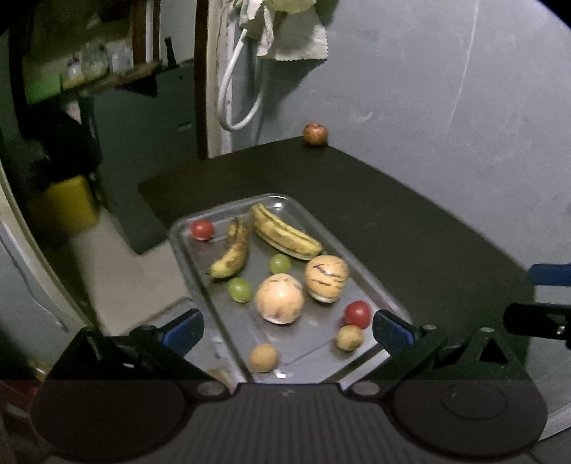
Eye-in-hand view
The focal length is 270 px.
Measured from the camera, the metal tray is 28.4 centimetres away.
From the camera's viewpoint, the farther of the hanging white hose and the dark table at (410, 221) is the hanging white hose.
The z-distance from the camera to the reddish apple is 60.8 centimetres.
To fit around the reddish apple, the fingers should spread 6.4 centimetres.
